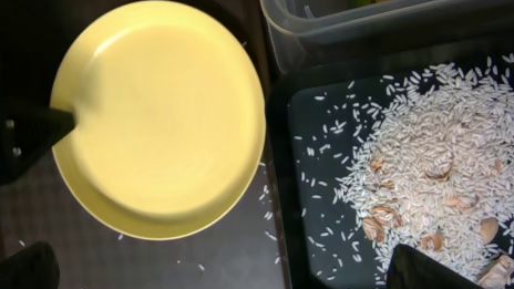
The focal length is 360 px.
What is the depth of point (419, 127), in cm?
23.9
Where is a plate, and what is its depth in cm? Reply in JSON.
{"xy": [158, 85], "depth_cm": 29.2}
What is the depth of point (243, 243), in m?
0.283
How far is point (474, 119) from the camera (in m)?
0.231
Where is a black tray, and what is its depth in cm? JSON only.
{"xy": [299, 115], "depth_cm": 26.5}
